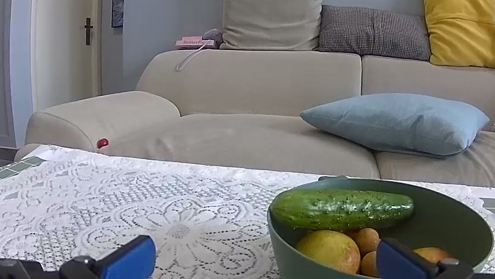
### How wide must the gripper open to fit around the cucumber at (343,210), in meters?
It's about 0.038 meters across.

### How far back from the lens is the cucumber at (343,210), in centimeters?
About 30.2 centimeters.

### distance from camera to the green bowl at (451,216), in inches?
Maybe 12.1 inches.

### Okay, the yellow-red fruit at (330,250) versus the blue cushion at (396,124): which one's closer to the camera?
The yellow-red fruit is closer to the camera.

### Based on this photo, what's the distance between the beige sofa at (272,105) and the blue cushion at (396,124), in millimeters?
I get 666 millimeters.

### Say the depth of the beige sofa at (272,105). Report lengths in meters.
The depth is 1.373 meters.

